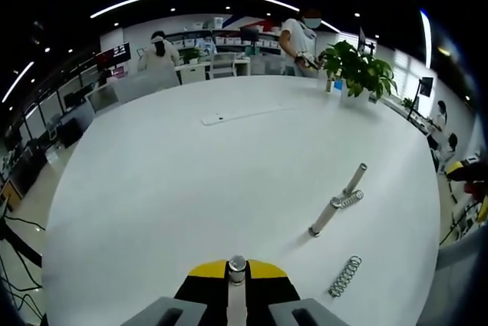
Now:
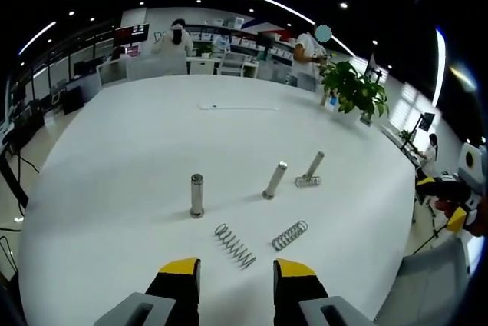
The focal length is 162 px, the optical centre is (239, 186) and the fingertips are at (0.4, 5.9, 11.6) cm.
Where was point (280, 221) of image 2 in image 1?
[332, 262]
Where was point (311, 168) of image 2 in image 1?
[351, 184]
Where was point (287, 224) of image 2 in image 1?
[340, 264]
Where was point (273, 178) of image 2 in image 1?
[322, 216]
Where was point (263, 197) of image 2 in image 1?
[310, 235]
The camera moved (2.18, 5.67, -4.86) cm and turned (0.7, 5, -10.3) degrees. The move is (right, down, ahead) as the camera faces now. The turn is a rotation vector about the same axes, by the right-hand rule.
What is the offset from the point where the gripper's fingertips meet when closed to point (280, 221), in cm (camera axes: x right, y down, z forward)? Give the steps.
Same point in image 1: (332, 262)
Lens distortion: too large to triangulate
Depth by eye: about 20.1 cm
Right of the camera: about 5.2 cm
Down from the camera: about 4.5 cm
From the fingertips = (right, down, depth) - fingertips = (5.2, 4.5, 20.1) - (0.4, 5.9, 11.6) = (4.8, -1.4, 8.5) cm
Between the fingers? no
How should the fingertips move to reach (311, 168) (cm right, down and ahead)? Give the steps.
Same point in image 1: (351, 184)
Lens distortion: too large to triangulate
Depth by eye: about 25.5 cm
Right of the camera: about 12.1 cm
Down from the camera: about -3.0 cm
From the fingertips = (right, down, depth) - fingertips = (12.1, -3.0, 25.5) - (0.4, 5.9, 11.6) = (11.7, -8.9, 13.9) cm
Between the fingers? no
